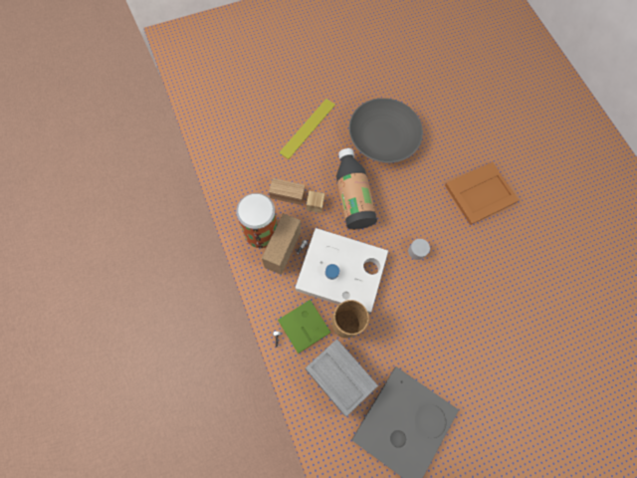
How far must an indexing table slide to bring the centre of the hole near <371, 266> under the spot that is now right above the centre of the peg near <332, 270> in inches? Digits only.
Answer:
3
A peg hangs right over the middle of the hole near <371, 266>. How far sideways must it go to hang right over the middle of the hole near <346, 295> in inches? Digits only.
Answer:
3
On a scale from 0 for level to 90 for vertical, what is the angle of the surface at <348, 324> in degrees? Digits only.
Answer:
0
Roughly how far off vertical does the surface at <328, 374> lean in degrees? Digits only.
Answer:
90
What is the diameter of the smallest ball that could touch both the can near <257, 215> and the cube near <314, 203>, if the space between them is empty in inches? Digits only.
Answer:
3
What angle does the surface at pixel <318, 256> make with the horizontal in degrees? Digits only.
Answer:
1
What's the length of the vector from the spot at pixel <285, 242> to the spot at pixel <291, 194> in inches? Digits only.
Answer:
5
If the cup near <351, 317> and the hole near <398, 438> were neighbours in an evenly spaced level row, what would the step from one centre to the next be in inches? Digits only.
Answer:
8
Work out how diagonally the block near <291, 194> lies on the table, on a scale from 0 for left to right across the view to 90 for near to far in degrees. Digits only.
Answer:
12
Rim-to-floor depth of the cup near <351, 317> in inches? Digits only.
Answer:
3
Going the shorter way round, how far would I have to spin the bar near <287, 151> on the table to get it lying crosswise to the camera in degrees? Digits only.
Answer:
54
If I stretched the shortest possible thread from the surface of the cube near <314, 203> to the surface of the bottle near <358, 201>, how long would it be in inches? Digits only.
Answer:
1
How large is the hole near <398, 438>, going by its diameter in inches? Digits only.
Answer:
1
